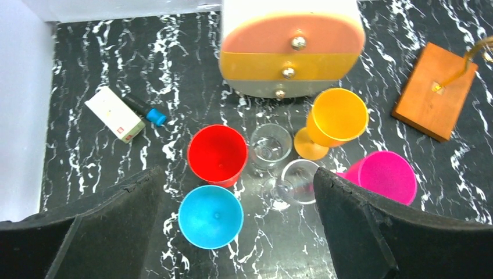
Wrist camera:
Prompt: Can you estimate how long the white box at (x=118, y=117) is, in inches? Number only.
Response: 4.7

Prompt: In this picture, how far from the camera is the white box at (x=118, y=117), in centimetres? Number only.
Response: 50.1

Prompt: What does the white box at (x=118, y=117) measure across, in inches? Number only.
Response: 2.2

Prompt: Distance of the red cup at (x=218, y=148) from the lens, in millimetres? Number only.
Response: 418

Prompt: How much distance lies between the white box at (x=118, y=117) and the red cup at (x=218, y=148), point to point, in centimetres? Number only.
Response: 23.1

